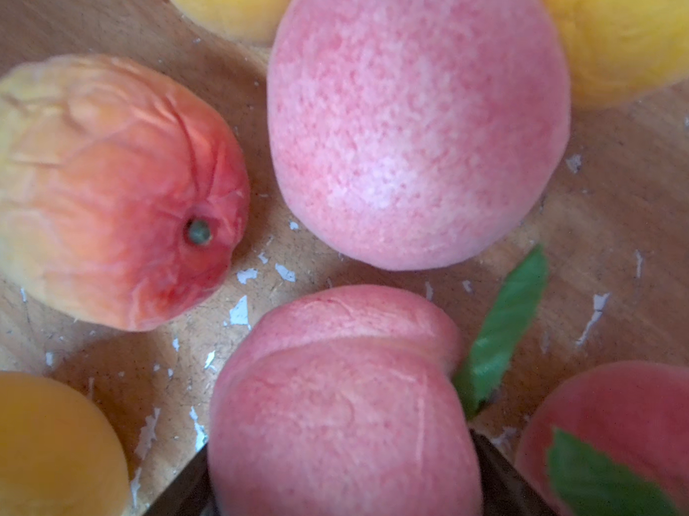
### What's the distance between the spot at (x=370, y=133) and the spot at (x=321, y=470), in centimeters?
6.2 centimeters

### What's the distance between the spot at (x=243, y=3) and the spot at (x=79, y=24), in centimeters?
10.4 centimeters

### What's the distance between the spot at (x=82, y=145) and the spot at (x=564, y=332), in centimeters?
16.0 centimeters

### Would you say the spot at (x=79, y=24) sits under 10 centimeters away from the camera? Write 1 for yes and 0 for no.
0

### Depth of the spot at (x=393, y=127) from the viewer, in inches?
2.5 inches

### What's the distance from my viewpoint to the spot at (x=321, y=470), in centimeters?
6.4 centimeters

